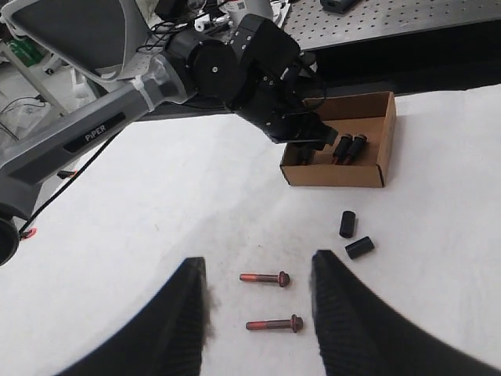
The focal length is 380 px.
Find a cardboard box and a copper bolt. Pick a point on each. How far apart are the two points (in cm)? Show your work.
Cardboard box: pixel (368, 113), depth ~ 64.3 cm
Copper bolt: pixel (282, 278), depth ~ 49.9 cm
Offset across the image ~ 28.0 cm
Depth offset = 64.3 - 49.9 = 14.4 cm
Straight-line distance = sqrt(offset across the image**2 + depth offset**2) = sqrt(28.0**2 + 14.4**2) = 31.5 cm
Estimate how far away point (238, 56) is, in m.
0.464
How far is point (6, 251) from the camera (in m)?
0.393
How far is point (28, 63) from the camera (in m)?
3.603
